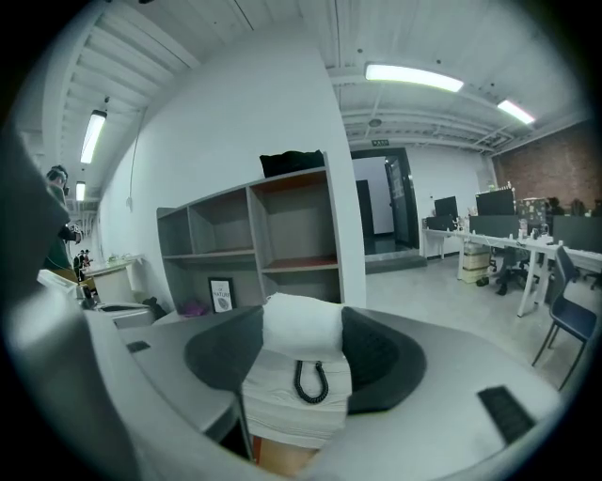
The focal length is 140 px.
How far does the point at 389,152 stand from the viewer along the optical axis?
2.73m

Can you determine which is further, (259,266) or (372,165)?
(372,165)

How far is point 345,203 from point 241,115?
658mm

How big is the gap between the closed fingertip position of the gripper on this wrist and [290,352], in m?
0.04

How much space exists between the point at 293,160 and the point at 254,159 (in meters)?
0.22

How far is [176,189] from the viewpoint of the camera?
650 mm

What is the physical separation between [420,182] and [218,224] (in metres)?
3.86

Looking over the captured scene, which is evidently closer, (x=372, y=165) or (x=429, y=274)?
(x=429, y=274)

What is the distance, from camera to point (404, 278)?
2.19 metres

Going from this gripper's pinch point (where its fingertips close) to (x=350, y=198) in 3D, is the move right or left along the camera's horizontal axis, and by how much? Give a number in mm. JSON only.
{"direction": "right", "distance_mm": 179}

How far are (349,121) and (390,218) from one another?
8.897 ft

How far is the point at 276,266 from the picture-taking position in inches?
18.05

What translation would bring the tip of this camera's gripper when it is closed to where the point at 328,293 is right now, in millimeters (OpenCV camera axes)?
(111, 181, 423)

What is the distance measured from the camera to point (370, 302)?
1738 millimetres

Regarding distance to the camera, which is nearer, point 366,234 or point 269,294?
point 269,294

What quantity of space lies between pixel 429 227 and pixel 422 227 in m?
0.26

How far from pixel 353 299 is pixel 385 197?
3811 millimetres

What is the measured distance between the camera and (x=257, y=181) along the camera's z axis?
0.42m

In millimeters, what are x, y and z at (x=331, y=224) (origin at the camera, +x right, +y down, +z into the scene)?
(107, -38, 508)

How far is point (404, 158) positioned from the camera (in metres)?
2.62

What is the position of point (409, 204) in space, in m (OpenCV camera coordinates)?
(2.487, -0.700, 2.782)

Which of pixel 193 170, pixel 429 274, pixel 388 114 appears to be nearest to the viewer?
pixel 193 170

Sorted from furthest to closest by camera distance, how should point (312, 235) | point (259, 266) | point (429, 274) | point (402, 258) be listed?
point (402, 258)
point (429, 274)
point (312, 235)
point (259, 266)

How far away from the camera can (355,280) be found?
1.647 ft

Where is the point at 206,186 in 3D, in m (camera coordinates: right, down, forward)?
(-0.473, -0.238, 0.601)

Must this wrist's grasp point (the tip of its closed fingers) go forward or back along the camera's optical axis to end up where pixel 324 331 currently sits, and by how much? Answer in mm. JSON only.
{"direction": "back", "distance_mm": 21}

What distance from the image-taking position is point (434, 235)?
2.59 m
